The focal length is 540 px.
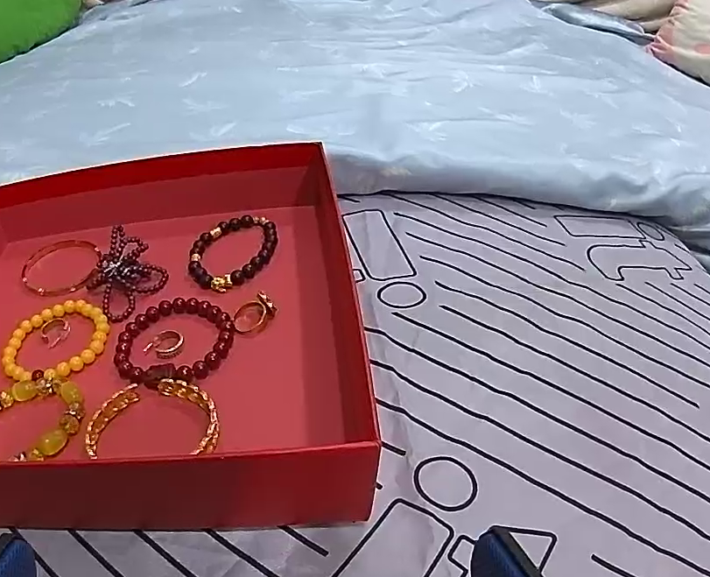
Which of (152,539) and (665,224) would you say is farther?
(665,224)

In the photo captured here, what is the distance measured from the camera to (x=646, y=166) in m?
0.398

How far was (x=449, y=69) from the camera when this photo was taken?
0.556 m

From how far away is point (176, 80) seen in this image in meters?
0.516

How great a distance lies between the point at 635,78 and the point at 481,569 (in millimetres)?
782

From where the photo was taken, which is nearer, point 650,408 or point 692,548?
point 692,548

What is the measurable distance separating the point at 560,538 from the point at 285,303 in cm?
18.2

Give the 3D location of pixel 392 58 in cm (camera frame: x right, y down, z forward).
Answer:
(5.1, -26.2, 57.9)

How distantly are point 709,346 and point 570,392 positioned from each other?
0.122 meters

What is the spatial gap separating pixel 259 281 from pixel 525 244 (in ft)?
0.571

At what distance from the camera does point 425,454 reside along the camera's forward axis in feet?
0.716

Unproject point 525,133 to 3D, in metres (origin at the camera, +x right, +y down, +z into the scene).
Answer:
(0.144, -0.131, 0.425)

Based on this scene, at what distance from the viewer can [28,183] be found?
12.85 inches

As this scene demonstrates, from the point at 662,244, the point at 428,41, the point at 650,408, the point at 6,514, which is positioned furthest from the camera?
the point at 428,41

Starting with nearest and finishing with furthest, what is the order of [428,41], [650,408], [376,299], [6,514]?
1. [6,514]
2. [650,408]
3. [376,299]
4. [428,41]

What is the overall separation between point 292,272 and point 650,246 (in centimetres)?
26.9

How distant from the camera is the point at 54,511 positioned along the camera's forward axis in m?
0.167

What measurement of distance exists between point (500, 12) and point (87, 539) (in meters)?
0.957

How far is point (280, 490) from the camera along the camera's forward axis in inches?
6.71

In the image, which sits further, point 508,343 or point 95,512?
point 508,343

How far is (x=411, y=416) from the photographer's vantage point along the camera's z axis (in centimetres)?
23.4

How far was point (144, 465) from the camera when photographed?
15.3 cm

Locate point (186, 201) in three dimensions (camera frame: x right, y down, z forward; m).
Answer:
(-0.112, -0.062, 0.357)
